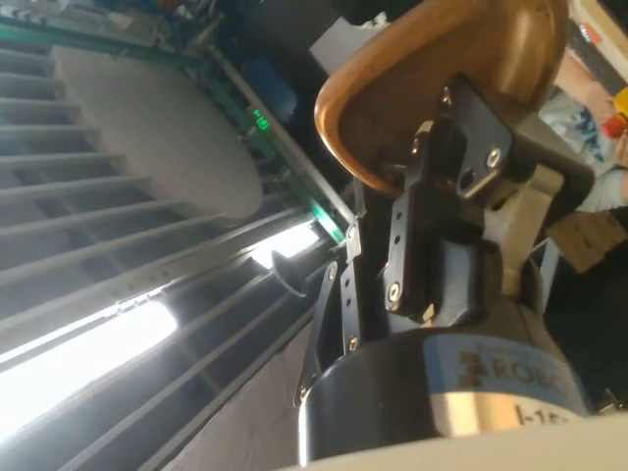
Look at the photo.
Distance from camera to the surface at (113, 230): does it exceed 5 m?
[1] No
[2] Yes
[1]
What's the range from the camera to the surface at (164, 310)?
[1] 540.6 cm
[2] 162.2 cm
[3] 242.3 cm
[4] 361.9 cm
[3]
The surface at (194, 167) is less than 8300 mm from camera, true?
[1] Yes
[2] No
[1]
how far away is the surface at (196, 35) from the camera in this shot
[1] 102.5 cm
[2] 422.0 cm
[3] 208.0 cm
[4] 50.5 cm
[2]
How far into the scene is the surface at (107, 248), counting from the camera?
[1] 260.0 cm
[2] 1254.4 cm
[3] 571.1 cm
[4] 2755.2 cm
[1]
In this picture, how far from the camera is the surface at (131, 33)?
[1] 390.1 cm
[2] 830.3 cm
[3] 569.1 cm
[1]
